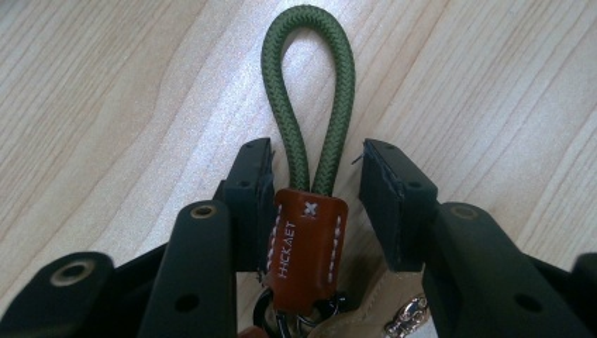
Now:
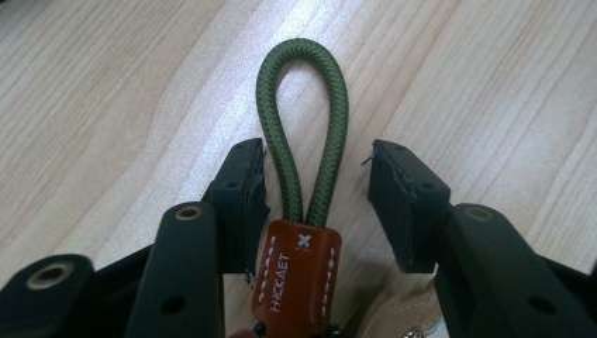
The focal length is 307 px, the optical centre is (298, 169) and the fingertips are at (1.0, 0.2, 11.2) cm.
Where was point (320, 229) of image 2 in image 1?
[326, 198]
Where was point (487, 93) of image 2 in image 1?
[488, 80]
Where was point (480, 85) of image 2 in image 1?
[481, 71]
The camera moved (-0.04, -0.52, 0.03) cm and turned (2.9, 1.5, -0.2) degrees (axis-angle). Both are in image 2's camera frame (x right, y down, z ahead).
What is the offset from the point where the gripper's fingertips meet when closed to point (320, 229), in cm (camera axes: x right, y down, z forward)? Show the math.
Match in image 1: (326, 198)
Lens distortion: small
Without the rotation = (326, 198) rotated by (-2.9, -1.5, 0.2) degrees = (318, 214)
Disparity in y = 214 - 229 = -15 px
Pixels from centre = 214 - 169 = 45 px
Depth = (focal length * move down - pixels from centre * move ahead) / disparity = (307 * (-0.52) - 45 * 0.03) / (-15) = (-159.64 - 1.35) / (-15) = -160.99 / (-15) = 10.7 cm
Right of the camera = (x - centre x) * depth / focal length = (320 - 298) * 10.7 / 307 = 0.8 cm
Down from the camera = (y - centre y) * depth / focal length = (229 - 169) * 10.7 / 307 = 2.1 cm
From the fingertips = (right, down, depth) - fingertips = (0.8, 2.1, 10.7) - (1.0, 0.2, 11.2) = (-0.2, 1.9, -0.5) cm
Between the fingers? maybe
